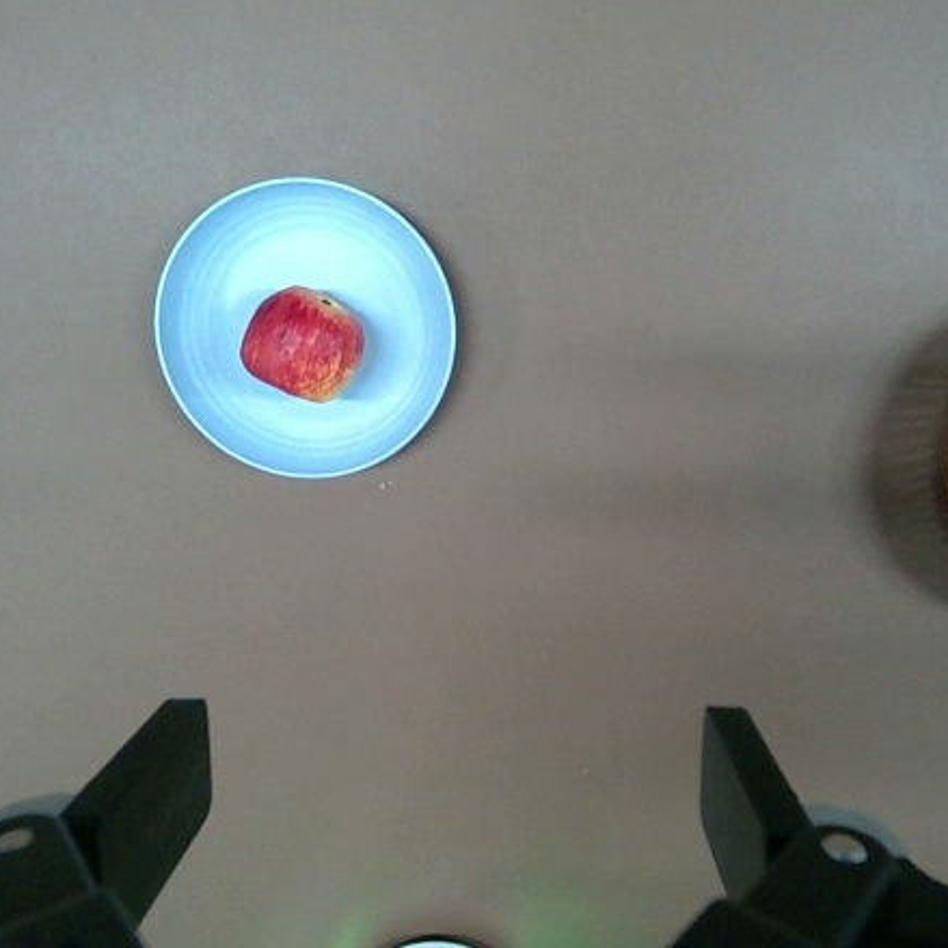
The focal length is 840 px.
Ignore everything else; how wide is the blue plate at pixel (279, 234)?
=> ~19.8 centimetres.
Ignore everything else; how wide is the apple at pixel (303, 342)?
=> ~6.9 centimetres.
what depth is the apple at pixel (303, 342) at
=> ~50.7 centimetres.
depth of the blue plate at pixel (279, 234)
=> ~55.5 centimetres.
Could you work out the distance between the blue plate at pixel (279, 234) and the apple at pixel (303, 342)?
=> ~9.6 centimetres.
